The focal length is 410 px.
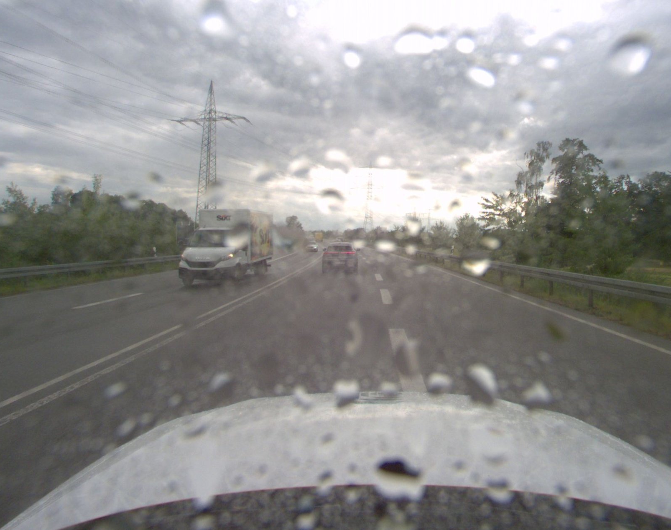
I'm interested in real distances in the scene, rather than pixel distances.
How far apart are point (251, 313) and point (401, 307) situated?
3348mm

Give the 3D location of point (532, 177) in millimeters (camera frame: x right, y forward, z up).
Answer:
(26891, 52386, 11714)

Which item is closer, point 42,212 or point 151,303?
point 151,303

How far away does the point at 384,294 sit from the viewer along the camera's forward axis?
11.6 metres

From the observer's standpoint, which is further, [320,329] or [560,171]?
[560,171]

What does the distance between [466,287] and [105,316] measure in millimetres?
9947

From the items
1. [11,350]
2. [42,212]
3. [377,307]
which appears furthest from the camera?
[42,212]

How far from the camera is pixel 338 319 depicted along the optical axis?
801cm

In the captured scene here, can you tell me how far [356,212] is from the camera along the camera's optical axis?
70635 millimetres

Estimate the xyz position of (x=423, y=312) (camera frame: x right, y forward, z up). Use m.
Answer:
(1.88, 8.45, -0.97)

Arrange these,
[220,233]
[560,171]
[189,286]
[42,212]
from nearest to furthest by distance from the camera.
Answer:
[189,286], [220,233], [42,212], [560,171]

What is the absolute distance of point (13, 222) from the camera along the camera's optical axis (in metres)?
22.4

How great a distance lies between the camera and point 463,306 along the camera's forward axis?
928cm

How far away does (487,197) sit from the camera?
28.6m

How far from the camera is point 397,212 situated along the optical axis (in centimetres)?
6903

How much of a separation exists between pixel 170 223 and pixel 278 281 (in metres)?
18.6

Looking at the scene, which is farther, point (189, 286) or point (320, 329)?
point (189, 286)

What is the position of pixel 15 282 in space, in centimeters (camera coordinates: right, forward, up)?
(-1085, 1478, -54)

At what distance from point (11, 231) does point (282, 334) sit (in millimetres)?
21000

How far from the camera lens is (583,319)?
7.34 metres

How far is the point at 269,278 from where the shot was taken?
702 inches

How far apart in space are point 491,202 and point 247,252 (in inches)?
761

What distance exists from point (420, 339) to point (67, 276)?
52.9 feet
